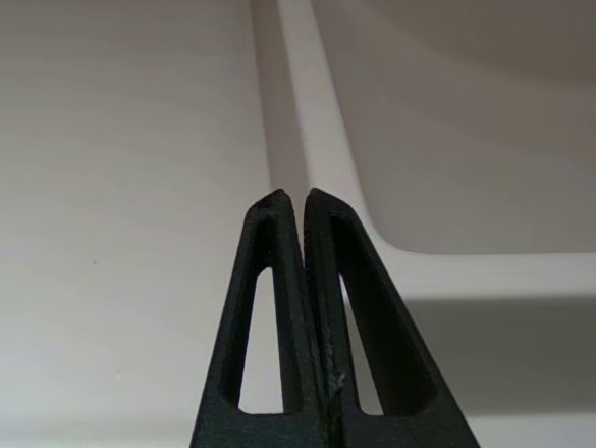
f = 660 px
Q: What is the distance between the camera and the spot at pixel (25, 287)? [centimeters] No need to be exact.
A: About 24 centimetres.
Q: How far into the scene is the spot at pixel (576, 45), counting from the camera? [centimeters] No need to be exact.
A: About 48 centimetres.
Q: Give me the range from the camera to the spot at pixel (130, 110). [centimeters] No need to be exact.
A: About 33 centimetres.
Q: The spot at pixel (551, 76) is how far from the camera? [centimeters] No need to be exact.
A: About 49 centimetres.
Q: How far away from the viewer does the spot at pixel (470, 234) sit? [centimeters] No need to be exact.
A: About 35 centimetres.
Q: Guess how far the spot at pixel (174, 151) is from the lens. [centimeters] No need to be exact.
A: About 31 centimetres.
